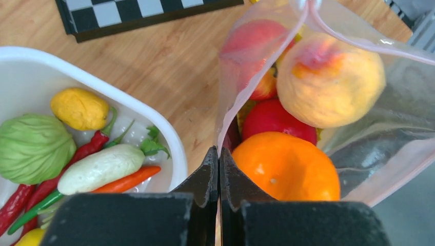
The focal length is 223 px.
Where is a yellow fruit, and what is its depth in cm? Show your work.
Pixel: (79, 108)
Edges: (72, 128), (86, 90)
Size in pixels = √((86 − 72)² + (128 − 90)²) = 40 px
Real size ≈ 6.3 cm
Depth = focal length × real size ÷ size in pixels = 223 × 6.3 ÷ 40 = 35.1 cm
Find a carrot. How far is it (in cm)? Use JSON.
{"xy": [131, 179], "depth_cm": 37.1}
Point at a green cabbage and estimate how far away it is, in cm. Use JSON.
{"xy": [33, 146], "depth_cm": 29.0}
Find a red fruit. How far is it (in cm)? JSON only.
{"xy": [277, 120], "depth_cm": 18.1}
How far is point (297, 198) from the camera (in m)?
0.143
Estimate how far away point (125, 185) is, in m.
0.370
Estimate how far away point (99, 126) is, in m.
0.350
